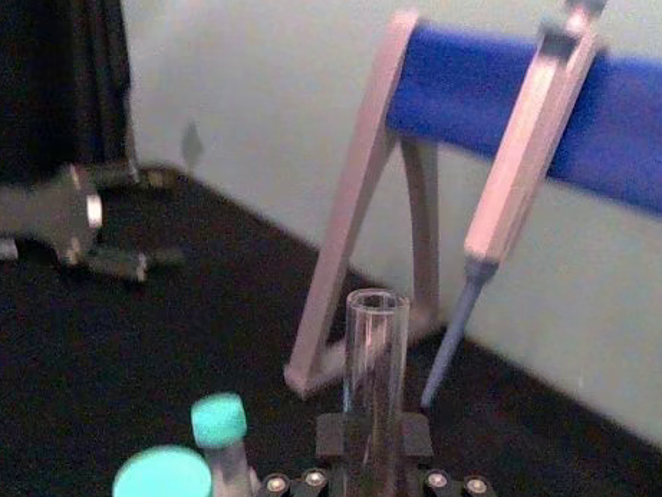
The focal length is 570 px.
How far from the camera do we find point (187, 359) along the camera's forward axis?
0.46m

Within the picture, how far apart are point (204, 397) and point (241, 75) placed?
0.43m

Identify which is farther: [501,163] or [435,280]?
[435,280]

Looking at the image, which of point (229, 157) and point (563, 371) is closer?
point (563, 371)

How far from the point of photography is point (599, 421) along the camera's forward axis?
16.72 inches

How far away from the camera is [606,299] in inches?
16.41

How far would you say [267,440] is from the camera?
15.32 inches

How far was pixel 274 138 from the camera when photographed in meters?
0.69

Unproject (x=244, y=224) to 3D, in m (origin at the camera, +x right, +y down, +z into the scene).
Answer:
(-0.108, -0.030, 0.716)

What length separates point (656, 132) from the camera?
257 mm

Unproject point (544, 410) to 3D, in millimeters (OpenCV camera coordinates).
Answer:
(167, 126, 435)

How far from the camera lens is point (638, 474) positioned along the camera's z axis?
0.38m

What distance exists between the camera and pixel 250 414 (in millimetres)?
412

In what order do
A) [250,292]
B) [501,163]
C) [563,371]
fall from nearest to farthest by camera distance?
[501,163], [563,371], [250,292]

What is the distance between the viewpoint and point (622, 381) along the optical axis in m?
0.42

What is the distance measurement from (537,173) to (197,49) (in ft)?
2.01

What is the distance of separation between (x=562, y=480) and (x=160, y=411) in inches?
11.15

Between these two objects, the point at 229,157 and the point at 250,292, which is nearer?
the point at 250,292

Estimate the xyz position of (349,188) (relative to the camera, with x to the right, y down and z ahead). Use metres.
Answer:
(0.013, -0.041, 0.391)

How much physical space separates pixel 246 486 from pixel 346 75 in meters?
0.42

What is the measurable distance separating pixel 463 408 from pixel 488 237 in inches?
7.78

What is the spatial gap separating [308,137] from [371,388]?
0.53m

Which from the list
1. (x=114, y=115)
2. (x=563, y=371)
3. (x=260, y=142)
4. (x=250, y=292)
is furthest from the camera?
(x=114, y=115)
